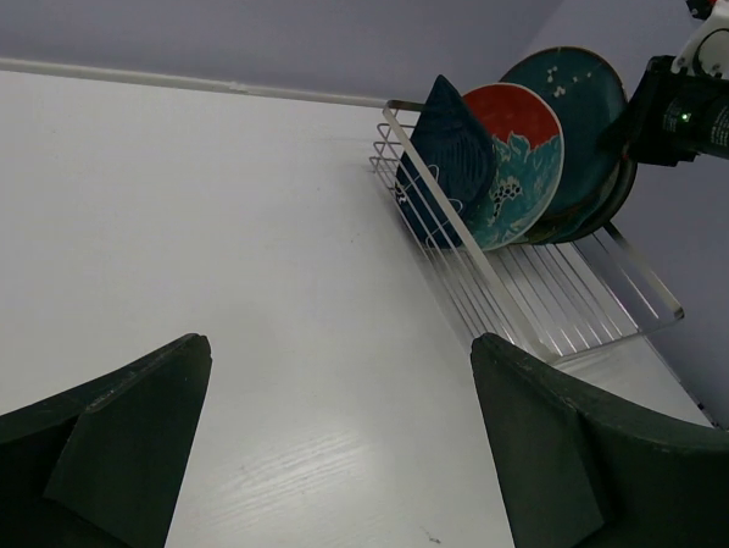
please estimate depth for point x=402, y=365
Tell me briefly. Looking through the camera, point x=402, y=365 is about 20.4 in away.
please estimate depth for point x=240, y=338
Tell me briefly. Looking through the camera, point x=240, y=338 is about 17.9 in away.
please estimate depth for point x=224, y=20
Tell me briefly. Looking through the camera, point x=224, y=20 is about 25.3 in away.
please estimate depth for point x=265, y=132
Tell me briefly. Looking through the camera, point x=265, y=132 is about 26.1 in away.
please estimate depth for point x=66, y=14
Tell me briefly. Looking through the camera, point x=66, y=14 is about 21.9 in away.
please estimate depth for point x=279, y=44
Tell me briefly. Looking through the camera, point x=279, y=44 is about 27.9 in away.
